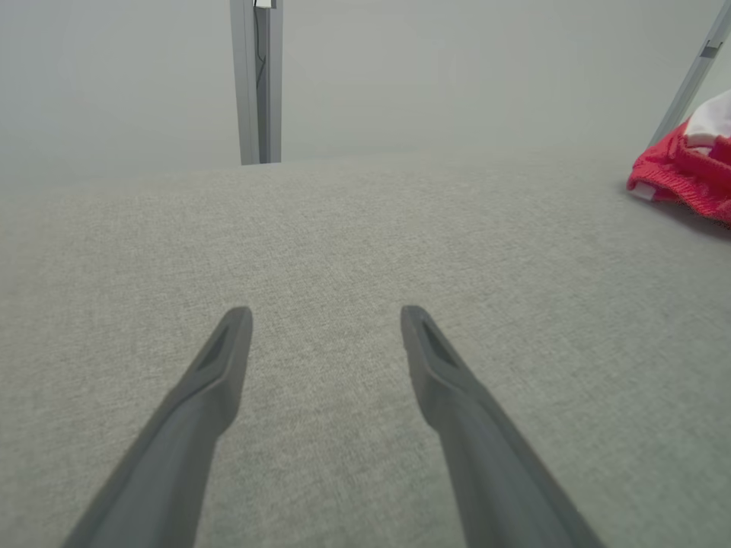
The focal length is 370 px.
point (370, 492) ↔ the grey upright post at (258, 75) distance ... 584 mm
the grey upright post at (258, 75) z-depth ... 541 mm
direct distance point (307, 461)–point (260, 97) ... 571 mm
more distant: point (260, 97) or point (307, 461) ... Point (260, 97)
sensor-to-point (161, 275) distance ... 171 mm
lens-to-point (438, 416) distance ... 80 mm
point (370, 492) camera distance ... 111 mm
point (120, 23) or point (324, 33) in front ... Point (120, 23)
